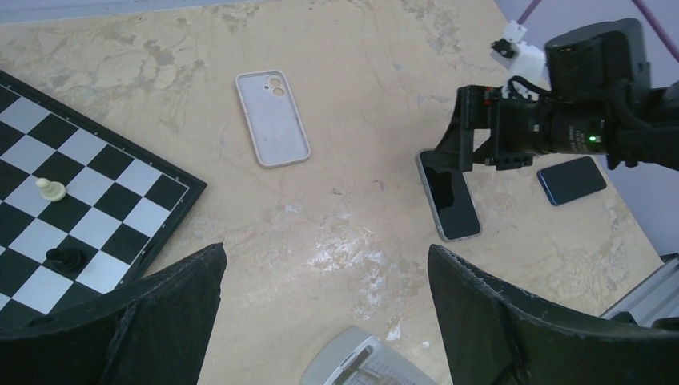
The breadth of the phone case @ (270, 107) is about 7.5 centimeters.
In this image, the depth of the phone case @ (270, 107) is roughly 50.4 centimeters.
